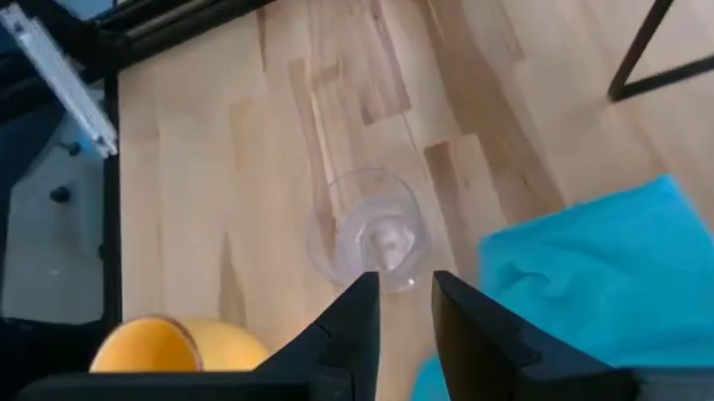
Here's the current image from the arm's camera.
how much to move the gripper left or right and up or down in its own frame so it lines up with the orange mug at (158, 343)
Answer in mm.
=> left: 149 mm, down: 109 mm
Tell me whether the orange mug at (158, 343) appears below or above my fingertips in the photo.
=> below
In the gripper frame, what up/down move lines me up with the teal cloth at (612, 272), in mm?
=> down: 65 mm
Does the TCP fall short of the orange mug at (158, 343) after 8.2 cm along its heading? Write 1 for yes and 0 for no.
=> 1
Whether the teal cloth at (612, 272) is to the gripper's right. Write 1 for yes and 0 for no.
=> 1
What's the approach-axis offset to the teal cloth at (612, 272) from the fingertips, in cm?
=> 13.1 cm
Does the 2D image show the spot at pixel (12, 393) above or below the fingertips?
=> below
